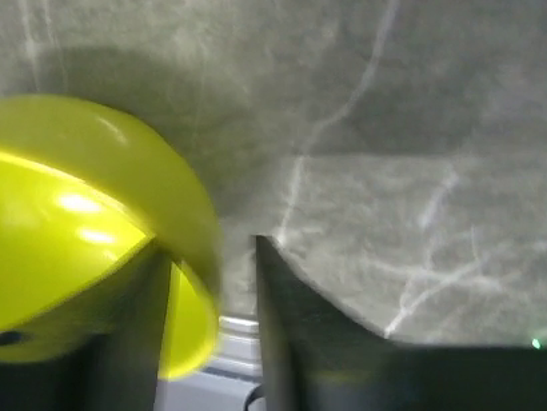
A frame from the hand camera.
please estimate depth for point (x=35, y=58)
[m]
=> 0.168 metres
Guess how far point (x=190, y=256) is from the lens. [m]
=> 0.137 metres
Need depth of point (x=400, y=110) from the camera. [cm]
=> 14.8 centimetres
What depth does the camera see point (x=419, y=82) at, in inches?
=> 5.5 inches
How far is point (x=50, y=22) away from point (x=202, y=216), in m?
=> 0.078 metres
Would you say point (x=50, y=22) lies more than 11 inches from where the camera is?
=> no
